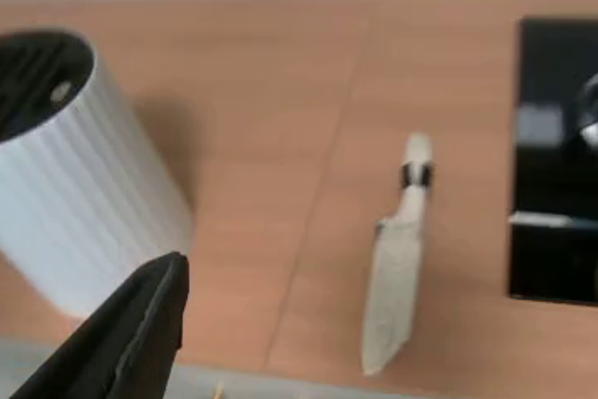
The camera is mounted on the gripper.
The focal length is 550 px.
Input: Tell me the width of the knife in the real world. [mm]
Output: 38
